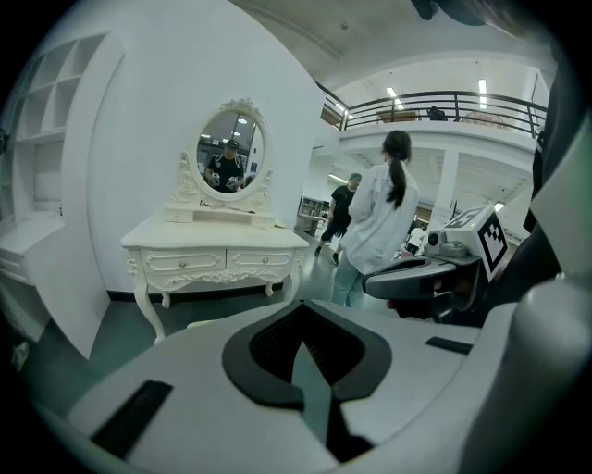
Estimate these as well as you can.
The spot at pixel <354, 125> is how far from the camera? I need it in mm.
About 2775 millimetres.
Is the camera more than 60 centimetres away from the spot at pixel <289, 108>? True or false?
True.
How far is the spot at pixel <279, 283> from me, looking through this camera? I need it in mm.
About 1349 millimetres.
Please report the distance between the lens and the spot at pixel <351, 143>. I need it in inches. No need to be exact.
About 116 inches.
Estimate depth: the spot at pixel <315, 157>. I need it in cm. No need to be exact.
About 365 centimetres.
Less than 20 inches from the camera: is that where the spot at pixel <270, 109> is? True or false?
False.
